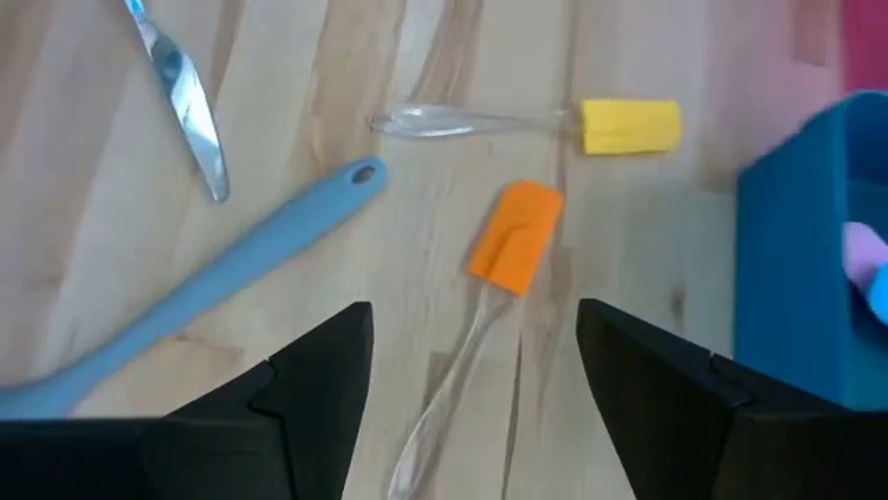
Question: For the hand to aim right at the knife at (174, 64), up or down according to its camera? Format: JSON
Answer: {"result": "up"}

